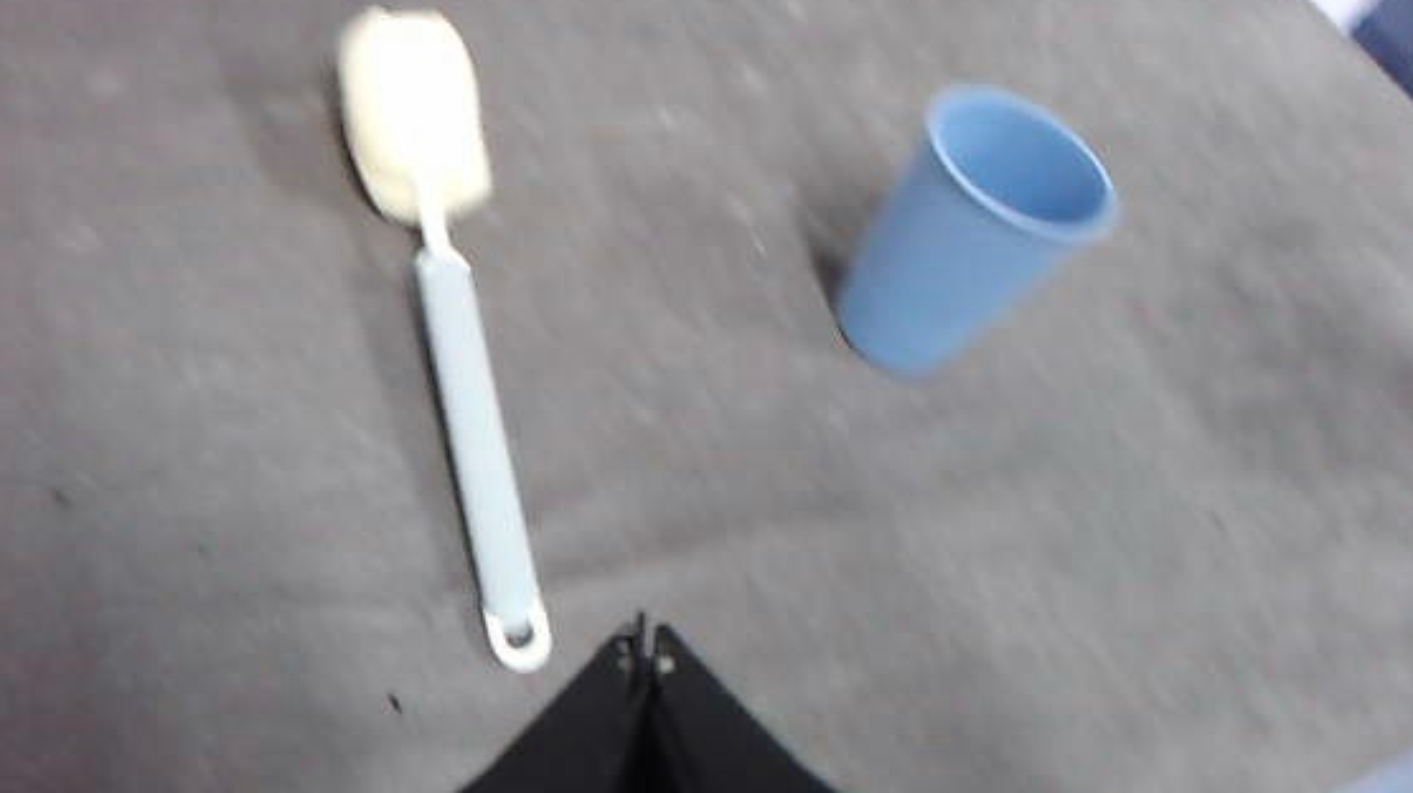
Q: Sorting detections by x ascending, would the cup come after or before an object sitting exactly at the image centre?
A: after
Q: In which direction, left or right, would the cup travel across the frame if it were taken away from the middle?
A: right
